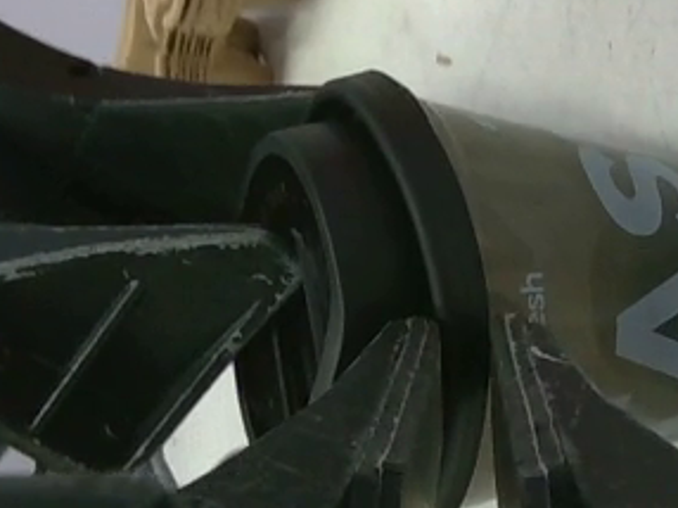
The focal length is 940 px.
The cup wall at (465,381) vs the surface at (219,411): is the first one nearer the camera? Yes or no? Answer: Yes
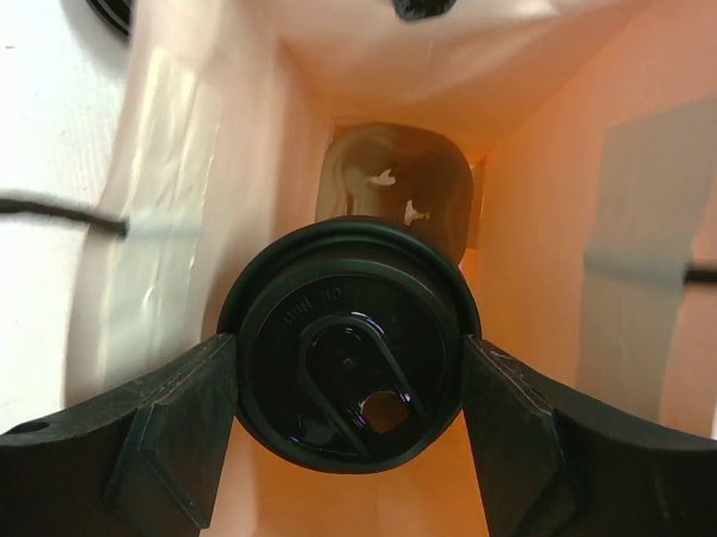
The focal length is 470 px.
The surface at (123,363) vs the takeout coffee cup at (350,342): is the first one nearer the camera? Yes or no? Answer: Yes
